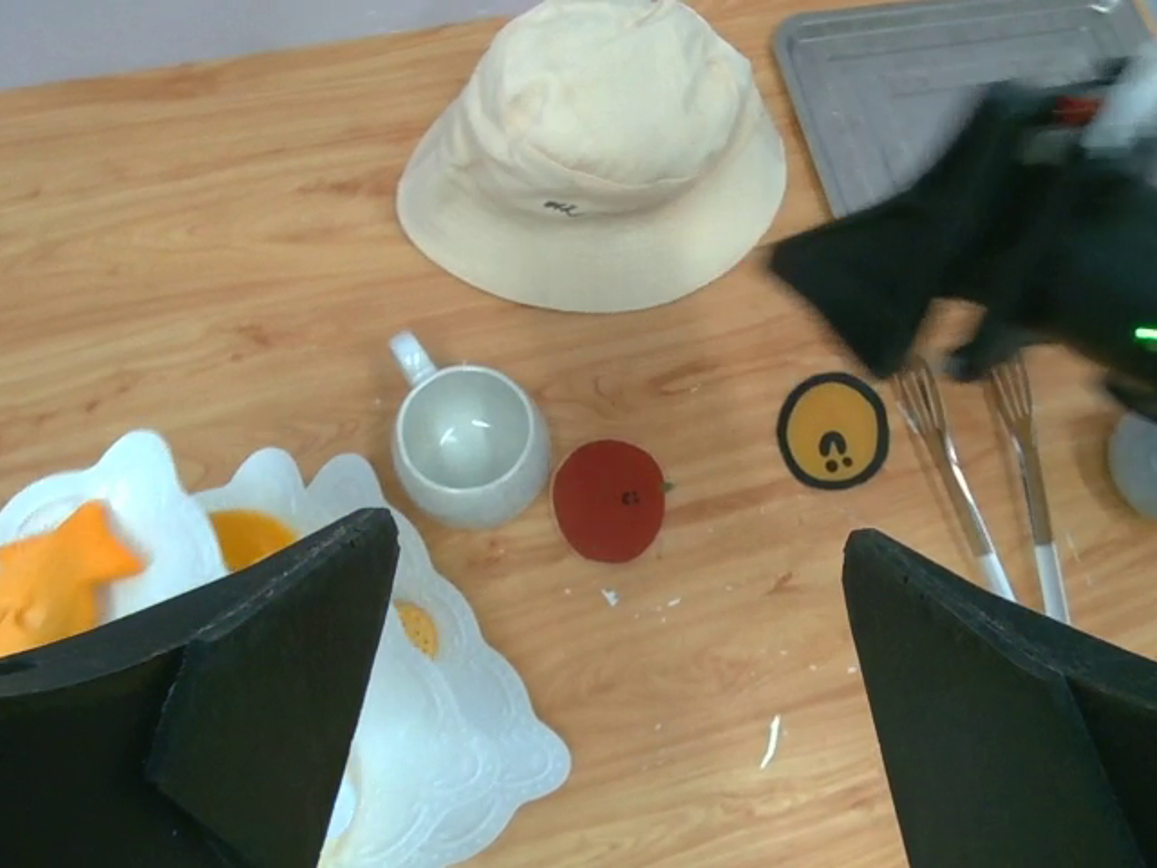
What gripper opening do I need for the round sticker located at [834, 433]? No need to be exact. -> ~8 centimetres
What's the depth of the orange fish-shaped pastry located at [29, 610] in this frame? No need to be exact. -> ~23 centimetres
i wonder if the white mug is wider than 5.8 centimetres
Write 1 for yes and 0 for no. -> 1
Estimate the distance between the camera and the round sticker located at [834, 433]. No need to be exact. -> ~56 centimetres
